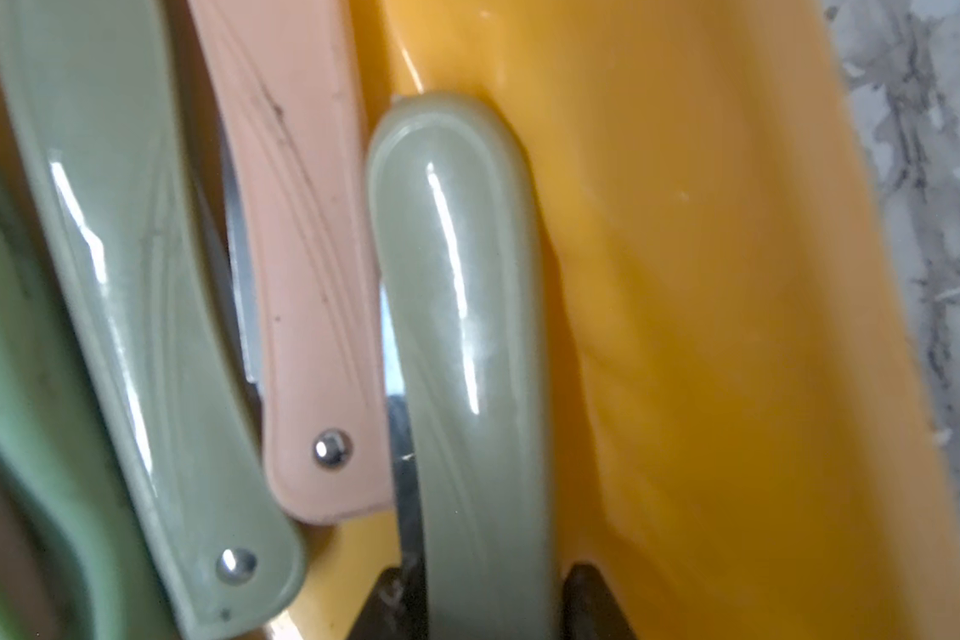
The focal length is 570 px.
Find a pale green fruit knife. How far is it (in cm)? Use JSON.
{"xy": [81, 33], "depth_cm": 7.4}
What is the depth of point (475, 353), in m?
0.075
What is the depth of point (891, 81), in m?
0.102
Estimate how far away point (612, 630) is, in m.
0.078
